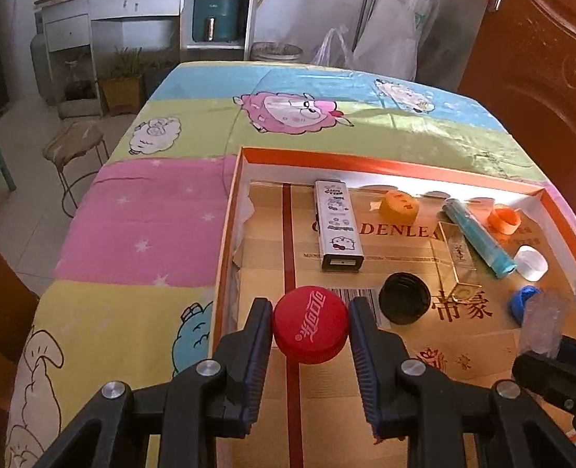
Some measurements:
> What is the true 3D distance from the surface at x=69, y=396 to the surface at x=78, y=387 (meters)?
0.009 m.
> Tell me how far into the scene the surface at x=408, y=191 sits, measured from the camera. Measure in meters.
0.251 m.
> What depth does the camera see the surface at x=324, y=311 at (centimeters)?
11.6 cm.
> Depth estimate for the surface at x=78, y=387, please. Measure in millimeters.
128 mm.
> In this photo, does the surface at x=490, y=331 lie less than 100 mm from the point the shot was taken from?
No.
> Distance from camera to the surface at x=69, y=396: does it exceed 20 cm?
No.
